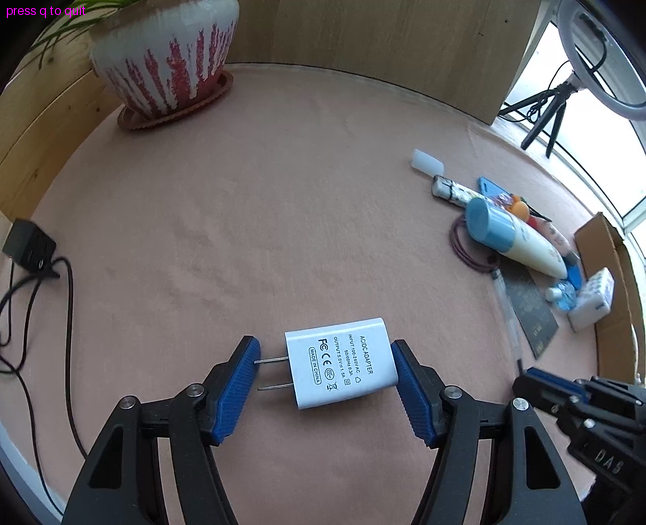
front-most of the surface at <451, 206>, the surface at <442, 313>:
The surface at <442, 313>
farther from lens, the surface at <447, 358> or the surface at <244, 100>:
The surface at <244, 100>
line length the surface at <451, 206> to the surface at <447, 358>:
12.5 centimeters
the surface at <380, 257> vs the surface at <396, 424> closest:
The surface at <396, 424>
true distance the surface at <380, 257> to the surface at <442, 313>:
5.5 centimeters
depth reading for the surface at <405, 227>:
16.7 centimeters
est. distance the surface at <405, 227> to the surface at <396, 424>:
12.8 centimeters
